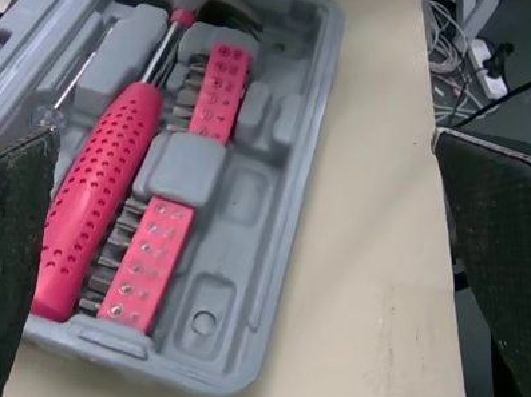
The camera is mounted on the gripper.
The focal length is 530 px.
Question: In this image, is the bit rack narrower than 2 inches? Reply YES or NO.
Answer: YES

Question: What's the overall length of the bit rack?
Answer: approximately 1.7 inches

